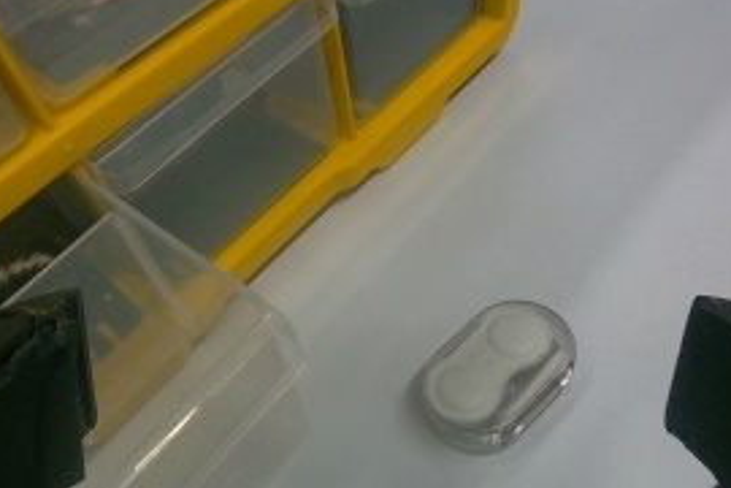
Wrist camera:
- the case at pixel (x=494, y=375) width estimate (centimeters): 4.2
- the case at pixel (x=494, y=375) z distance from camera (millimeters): 217
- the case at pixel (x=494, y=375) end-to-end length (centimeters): 6.4
